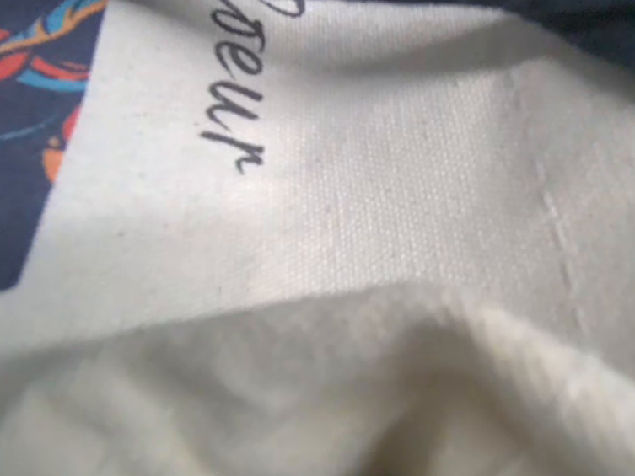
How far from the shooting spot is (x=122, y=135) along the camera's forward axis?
0.312 ft

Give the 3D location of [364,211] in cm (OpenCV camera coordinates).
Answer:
(0.8, -0.4, 8.8)

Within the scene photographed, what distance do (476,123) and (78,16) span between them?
0.067 meters

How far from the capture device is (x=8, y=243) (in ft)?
0.276

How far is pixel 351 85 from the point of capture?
0.099 meters

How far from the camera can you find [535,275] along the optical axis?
0.231ft

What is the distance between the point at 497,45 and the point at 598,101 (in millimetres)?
20

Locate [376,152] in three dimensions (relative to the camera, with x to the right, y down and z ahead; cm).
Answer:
(1.0, -1.3, 9.2)

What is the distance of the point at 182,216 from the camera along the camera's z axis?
93mm

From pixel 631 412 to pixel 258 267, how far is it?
5.3 cm

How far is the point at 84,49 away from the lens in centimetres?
9.7

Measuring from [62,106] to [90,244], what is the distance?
0.066 feet

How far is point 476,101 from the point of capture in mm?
87

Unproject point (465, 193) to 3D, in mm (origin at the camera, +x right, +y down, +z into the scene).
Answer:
(22, -6, 82)

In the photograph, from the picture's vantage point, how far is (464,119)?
0.286 feet

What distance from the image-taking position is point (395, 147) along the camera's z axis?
9.1 cm
